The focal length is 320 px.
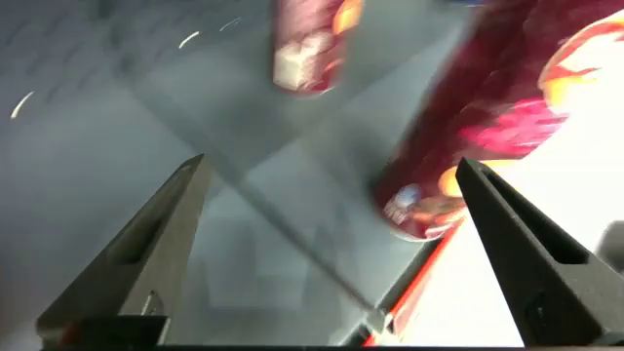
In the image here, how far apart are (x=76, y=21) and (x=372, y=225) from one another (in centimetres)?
26.9

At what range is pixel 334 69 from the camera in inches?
11.96

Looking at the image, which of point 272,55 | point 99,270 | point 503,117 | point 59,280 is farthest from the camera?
point 272,55

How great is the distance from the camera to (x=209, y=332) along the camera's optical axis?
189 mm

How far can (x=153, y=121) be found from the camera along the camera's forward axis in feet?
0.893

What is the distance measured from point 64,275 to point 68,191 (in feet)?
0.204

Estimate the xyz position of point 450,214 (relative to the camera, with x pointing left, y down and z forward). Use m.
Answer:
(-0.094, 0.022, 0.217)

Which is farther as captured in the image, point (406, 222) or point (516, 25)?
point (406, 222)

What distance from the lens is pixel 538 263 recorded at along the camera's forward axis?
0.082 metres

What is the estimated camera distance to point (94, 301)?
0.219ft

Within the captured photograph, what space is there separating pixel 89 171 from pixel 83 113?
0.062 m

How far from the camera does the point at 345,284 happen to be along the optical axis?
0.711ft

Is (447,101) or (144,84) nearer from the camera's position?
(447,101)

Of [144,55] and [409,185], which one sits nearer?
[409,185]

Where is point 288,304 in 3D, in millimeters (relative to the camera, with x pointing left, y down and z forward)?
(15, 78, 204)

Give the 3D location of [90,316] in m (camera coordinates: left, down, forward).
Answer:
(0.044, 0.027, 0.064)

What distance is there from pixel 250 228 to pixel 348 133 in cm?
12.9

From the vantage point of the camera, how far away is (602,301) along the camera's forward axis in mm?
71

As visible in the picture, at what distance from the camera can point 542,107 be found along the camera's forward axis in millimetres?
139

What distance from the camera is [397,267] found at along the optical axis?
9.01 inches

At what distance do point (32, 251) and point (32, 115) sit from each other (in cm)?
11.8

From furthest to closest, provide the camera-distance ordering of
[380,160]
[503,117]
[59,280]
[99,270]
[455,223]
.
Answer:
[380,160] → [455,223] → [59,280] → [503,117] → [99,270]

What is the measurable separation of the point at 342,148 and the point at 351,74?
107 millimetres
